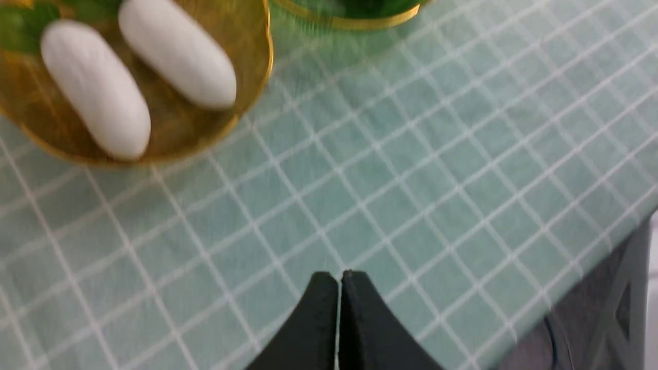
Measured from the camera, the point at [390, 332] is 0.086m away.
Straight-line distance, the point at [390, 332] to the point at [194, 138]: 0.337m.
The estimated depth of the point at [457, 258] from the camera is 0.421m.
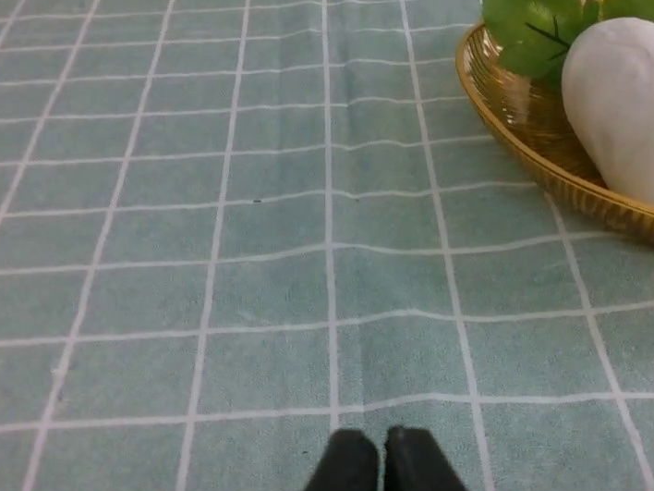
Measured from the camera, the point at [378, 230] is 0.337m away.
Straight-line distance, the point at [72, 101] to the point at [211, 135]: 0.082m.
The estimated depth of the point at [410, 482] from the camera is 0.096m.
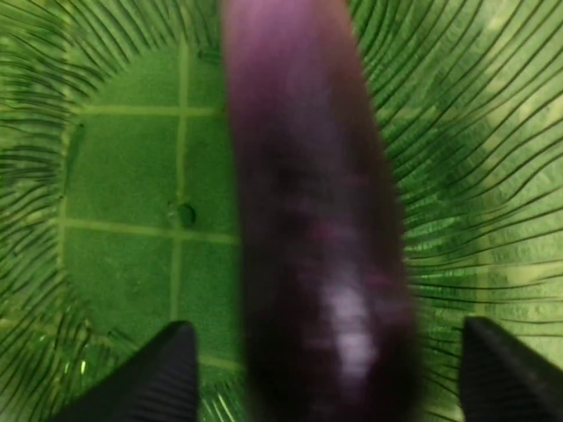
Measured from the camera, the point at [31, 283] is 0.202m away.
Straight-line distance, the point at [254, 394] to the point at [169, 19]: 0.120m.
The estimated depth of the point at [524, 25] from the camera is 0.129m.
